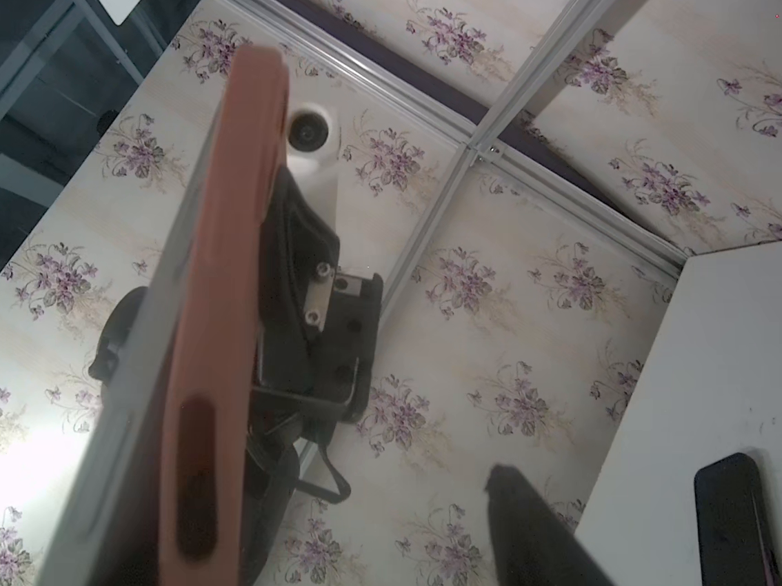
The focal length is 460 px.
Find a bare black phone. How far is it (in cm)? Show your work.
Position in the image: (738, 559)
Endpoints: (700, 559), (773, 544)
Size in pixels = √((773 - 700)² + (559 - 544)²) = 75 px
True size ≈ 6.7 cm
Distance from the camera = focal length · true size / size in pixels = 460 · 6.7 / 75 = 41.1 cm
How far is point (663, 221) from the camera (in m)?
0.752
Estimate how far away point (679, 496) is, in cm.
53.5
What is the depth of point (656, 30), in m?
0.524
